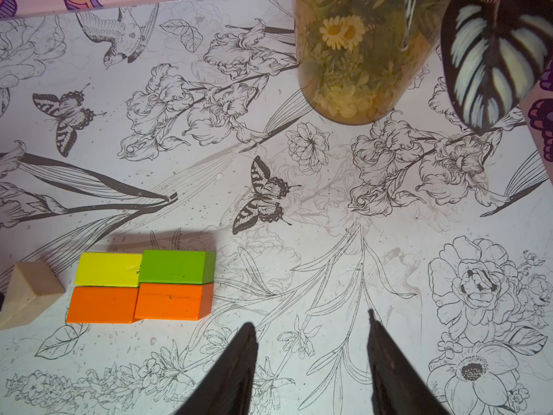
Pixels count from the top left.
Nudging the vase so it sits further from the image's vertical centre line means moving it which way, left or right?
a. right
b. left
a
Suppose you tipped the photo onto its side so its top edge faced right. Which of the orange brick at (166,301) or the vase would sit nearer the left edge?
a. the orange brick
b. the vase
a
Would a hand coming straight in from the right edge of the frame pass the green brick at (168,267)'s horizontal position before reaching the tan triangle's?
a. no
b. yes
b
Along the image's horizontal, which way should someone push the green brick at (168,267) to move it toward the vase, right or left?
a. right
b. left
a
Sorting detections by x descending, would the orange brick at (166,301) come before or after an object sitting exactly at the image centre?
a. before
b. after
b
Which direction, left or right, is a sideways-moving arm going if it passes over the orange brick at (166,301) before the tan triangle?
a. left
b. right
a
